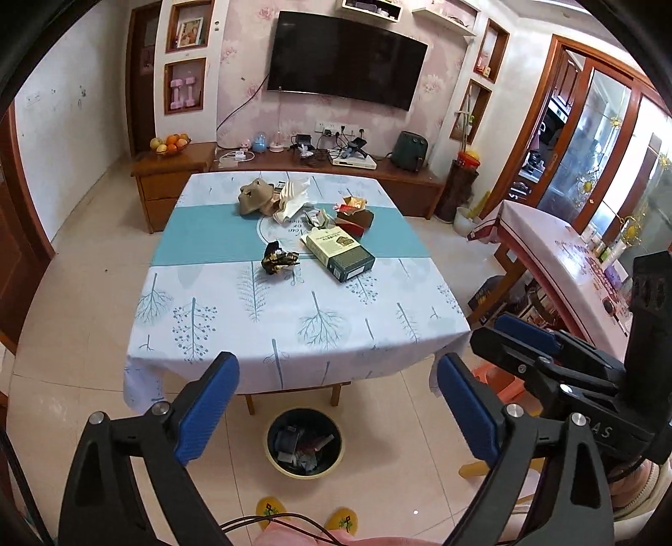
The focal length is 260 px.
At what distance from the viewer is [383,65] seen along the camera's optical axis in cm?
132.4

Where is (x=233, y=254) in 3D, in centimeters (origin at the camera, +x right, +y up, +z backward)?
(-21.2, 6.3, -51.0)

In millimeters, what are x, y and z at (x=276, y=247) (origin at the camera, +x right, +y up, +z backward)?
(-109, 69, -469)

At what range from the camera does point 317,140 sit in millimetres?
1759

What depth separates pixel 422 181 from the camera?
1819 millimetres

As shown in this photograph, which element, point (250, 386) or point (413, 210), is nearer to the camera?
point (250, 386)

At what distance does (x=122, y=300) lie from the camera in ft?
3.407

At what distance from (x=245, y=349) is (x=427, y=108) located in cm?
224.6

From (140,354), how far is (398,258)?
0.575 metres

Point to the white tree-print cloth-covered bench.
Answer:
(294, 319)

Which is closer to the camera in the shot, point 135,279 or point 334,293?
point 334,293

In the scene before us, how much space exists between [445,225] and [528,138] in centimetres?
113.8

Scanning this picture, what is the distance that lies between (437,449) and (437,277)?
2.628ft

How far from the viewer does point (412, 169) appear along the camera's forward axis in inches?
73.04

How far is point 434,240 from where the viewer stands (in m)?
1.925

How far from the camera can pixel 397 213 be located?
75.5cm

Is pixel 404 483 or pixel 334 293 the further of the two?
pixel 404 483

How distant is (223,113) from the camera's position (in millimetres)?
1398
